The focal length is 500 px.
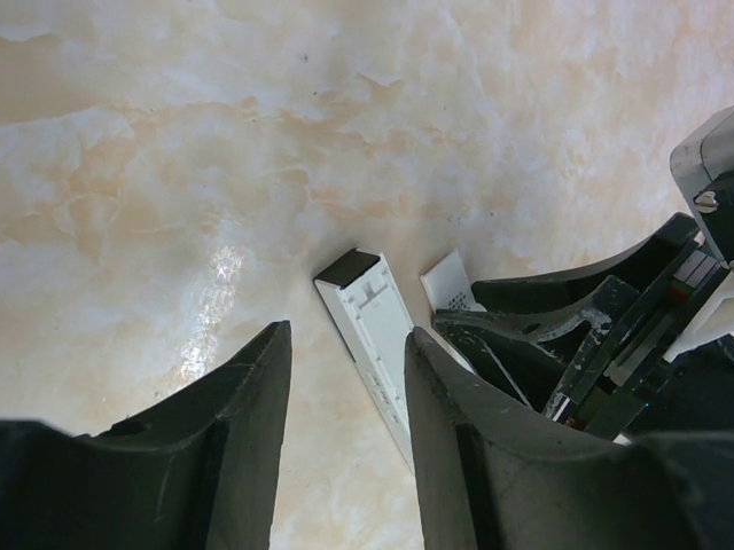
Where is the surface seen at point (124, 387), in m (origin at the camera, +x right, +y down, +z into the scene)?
(-0.093, 0.043, 0.186)

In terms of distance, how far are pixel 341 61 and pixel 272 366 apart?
6.34 inches

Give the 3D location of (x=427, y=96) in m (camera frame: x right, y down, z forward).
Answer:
(0.030, -0.091, 0.254)

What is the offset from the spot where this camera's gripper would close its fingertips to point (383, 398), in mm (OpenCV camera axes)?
(15, 42, 99)

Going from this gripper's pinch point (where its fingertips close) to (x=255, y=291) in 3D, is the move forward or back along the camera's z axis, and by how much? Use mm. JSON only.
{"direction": "forward", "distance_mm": 64}

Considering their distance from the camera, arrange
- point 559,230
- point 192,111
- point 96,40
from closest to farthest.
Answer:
point 96,40 → point 192,111 → point 559,230

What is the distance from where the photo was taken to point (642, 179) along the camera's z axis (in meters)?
0.402

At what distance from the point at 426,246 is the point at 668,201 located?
0.936 feet

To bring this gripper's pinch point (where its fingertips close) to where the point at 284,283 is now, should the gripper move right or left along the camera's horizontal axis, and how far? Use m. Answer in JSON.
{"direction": "left", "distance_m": 0.030}

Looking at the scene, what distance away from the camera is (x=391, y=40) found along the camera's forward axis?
0.235m

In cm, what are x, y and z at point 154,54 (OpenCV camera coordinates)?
(-7.7, -8.0, 17.4)

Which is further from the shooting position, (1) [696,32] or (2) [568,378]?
(1) [696,32]

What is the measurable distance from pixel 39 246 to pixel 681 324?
0.727 feet

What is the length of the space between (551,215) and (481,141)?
0.085 meters

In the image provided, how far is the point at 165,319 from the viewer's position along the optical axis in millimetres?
191

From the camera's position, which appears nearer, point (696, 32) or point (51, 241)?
point (51, 241)

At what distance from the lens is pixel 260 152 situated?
0.671ft

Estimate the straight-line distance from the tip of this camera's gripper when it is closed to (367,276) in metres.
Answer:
0.074

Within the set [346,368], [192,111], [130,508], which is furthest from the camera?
[346,368]

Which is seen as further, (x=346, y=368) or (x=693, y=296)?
(x=346, y=368)

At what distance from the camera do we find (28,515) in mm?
32

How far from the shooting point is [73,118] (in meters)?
0.162

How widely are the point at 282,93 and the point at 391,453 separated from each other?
0.647 ft

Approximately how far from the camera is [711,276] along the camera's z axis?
0.577ft

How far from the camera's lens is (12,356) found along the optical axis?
0.529 feet

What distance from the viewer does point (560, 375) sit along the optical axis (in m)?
0.215

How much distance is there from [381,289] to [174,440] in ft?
0.539
